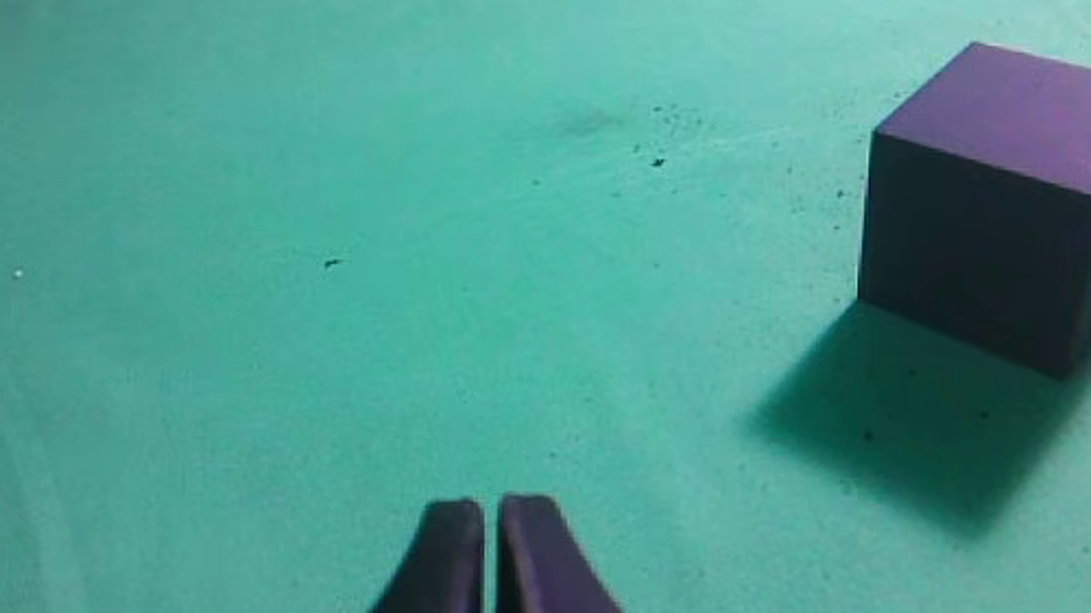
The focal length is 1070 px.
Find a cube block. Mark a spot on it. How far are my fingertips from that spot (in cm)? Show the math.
Where the fingertips would meet: at (493, 580), depth ≈ 12.0 cm
Cube block: at (1011, 203), depth ≈ 27.0 cm
Forward = object depth − fingertip depth = 27.0 − 12.0 = 15.0 cm
Right of the fingertips ≈ 13.2 cm
Down from the fingertips ≈ -5.5 cm
Distance = √(forward² + right² + down²) = √(15.0² + 13.2² + (-5.5)²) = 20.7 cm
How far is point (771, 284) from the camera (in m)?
0.338
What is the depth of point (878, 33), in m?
0.442
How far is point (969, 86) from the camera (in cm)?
29.6
